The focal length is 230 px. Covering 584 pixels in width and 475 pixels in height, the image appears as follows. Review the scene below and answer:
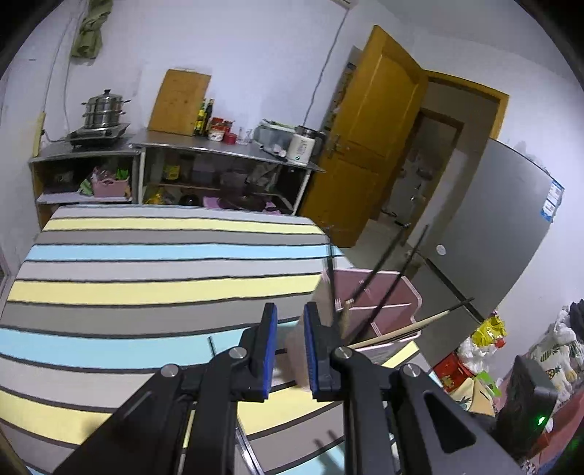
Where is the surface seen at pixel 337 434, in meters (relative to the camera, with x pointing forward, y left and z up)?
(0.206, -0.061, -0.231)

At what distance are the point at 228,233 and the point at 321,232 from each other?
27.9 cm

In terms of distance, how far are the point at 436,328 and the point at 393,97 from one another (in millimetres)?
1618

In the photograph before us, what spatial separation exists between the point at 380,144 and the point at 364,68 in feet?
2.156

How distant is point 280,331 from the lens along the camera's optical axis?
324 mm

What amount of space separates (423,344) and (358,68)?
1.738 m

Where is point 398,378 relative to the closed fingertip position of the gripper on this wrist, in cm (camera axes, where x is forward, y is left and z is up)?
(-6.6, -4.0, -1.1)

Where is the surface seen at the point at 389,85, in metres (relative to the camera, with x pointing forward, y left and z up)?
(1.204, -0.747, 1.216)

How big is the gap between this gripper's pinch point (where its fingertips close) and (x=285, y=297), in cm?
26.3

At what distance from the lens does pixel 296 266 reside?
476mm

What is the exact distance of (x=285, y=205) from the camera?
1579 millimetres

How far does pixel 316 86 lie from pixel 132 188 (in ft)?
4.767

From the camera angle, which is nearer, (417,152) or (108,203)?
(108,203)

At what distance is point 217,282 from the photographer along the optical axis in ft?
1.183

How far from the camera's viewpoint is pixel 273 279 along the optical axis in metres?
0.418

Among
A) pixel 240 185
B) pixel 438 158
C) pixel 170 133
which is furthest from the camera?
pixel 438 158

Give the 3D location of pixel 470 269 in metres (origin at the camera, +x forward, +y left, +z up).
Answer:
(0.811, -0.867, -0.091)

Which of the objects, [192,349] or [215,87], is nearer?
[192,349]

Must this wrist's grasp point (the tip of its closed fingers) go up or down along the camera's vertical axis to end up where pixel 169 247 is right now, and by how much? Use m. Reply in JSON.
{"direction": "up", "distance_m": 0.041}

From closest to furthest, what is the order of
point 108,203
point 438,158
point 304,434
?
point 304,434 < point 108,203 < point 438,158

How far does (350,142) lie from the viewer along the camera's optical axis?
1.424m

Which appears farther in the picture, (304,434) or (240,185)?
(240,185)

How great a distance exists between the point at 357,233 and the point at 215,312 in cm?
202.6

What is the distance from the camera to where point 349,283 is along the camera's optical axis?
278mm

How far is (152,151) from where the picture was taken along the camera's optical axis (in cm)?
105.3

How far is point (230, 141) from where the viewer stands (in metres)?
1.293

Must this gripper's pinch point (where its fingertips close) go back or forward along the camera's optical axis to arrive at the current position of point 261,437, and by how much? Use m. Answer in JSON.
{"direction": "forward", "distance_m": 0.054}
